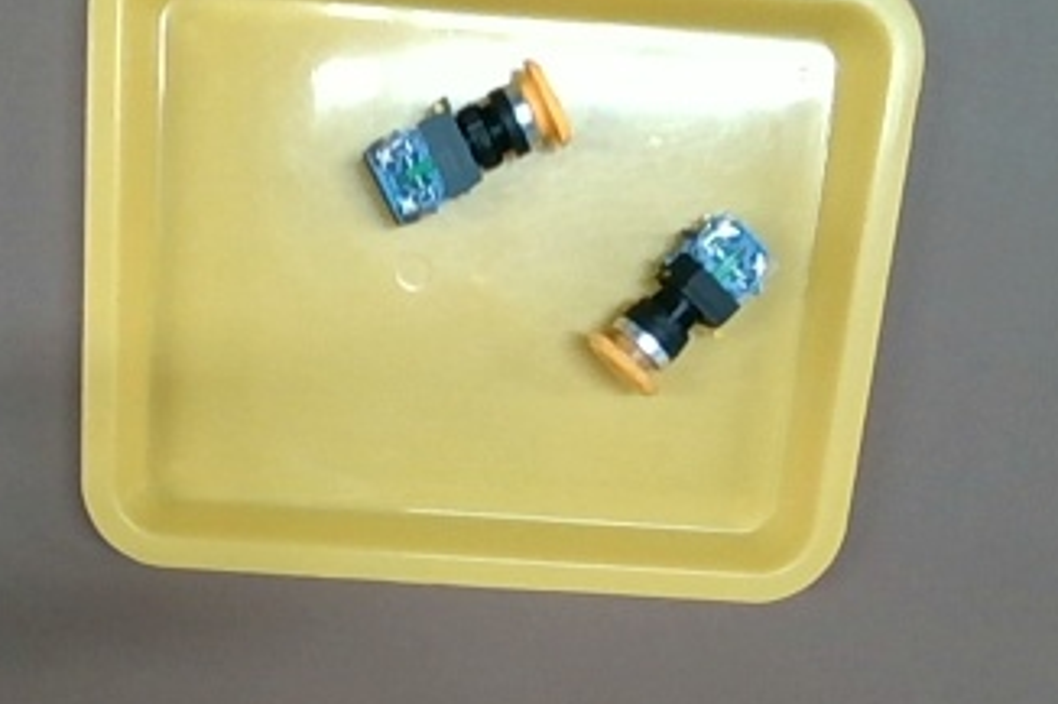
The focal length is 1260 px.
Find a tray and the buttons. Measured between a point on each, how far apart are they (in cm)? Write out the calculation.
Tray: at (261, 352), depth ≈ 55.4 cm
Buttons: at (459, 137), depth ≈ 50.6 cm
Offset in the image plane ≈ 11.6 cm
Depth offset = 55.4 - 50.6 = 4.8 cm
Total distance = √(offset in the image plane² + depth offset²) = √(11.6² + 4.8²) = 12.6 cm
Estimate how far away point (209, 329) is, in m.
0.55
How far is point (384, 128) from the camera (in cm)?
53.0
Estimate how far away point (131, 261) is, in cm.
53.2
